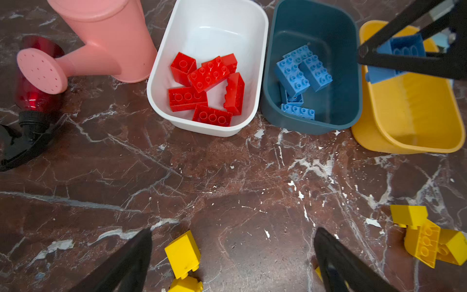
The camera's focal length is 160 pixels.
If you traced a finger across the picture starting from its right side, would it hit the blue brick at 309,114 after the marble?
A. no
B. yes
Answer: A. no
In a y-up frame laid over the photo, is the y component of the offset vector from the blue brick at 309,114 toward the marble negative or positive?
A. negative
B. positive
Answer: A. negative
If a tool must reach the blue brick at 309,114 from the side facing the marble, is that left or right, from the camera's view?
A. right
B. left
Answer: B. left
